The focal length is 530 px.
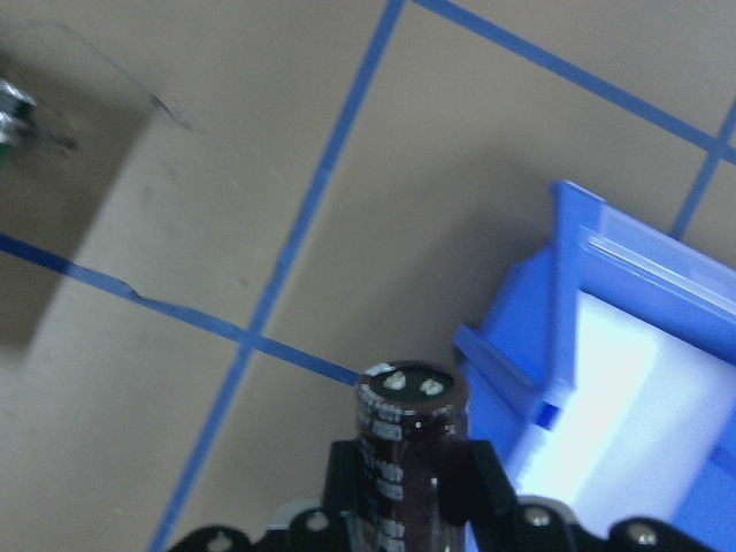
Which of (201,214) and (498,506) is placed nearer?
(498,506)

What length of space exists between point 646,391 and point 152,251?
0.350 m

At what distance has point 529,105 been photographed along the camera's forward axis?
0.349m

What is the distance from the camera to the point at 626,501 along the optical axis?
15.24 inches

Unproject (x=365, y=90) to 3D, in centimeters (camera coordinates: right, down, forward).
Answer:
(-0.6, -11.6, 33.9)

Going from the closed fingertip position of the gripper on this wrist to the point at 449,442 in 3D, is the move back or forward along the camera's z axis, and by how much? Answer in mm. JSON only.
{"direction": "back", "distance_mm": 30}

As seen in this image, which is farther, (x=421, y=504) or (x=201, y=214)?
(x=201, y=214)

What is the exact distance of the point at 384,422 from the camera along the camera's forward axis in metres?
0.130

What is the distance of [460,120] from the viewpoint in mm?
346

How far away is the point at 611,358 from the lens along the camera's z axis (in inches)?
14.65

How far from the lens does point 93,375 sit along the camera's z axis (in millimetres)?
339

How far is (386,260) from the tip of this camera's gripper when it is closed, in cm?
20.3

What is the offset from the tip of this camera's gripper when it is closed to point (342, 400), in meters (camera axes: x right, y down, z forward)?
(-0.033, 0.027, 0.202)

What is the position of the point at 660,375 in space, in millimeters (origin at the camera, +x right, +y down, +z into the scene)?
(203, 73, 377)

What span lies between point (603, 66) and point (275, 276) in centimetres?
25.9

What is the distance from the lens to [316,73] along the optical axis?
0.332m

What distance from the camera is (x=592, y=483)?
1.257 ft

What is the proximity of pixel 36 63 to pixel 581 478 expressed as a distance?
1.468 feet

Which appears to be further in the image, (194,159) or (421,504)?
(194,159)

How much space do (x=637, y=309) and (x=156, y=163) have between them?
326mm

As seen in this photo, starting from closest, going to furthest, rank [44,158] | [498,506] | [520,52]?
1. [498,506]
2. [44,158]
3. [520,52]

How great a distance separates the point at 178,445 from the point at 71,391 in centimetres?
7.6

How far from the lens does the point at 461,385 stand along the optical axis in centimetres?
13.7

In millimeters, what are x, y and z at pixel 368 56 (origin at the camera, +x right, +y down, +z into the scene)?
(-4, -137, 336)

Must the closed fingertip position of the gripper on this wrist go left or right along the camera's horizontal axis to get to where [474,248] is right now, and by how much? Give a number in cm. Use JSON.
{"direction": "right", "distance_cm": 5.6}

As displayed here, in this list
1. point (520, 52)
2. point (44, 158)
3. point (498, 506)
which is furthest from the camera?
point (520, 52)

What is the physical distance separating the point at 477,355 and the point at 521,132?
14.9cm
